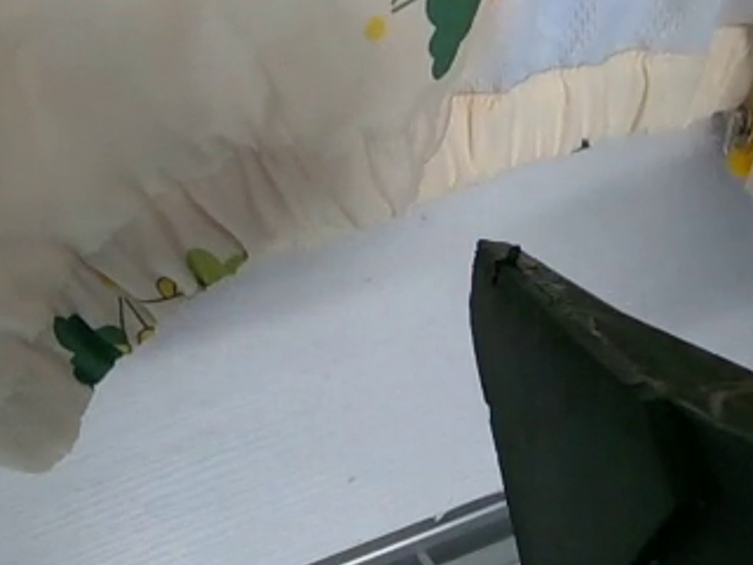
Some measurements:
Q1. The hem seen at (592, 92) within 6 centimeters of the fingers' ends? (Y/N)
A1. N

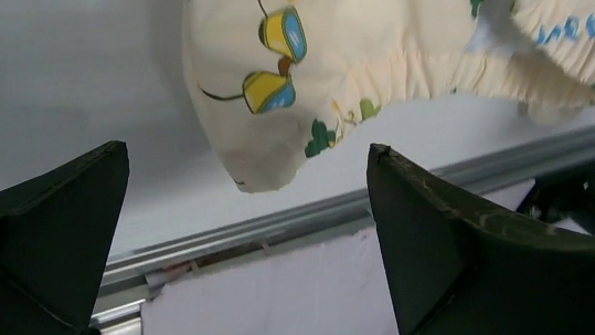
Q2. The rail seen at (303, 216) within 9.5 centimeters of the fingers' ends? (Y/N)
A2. N

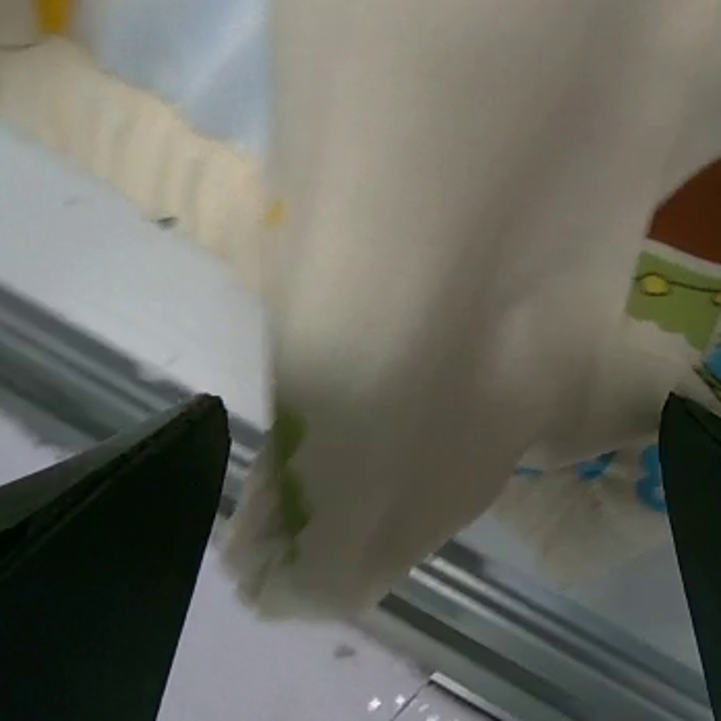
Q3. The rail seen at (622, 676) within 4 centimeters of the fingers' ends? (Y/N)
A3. N

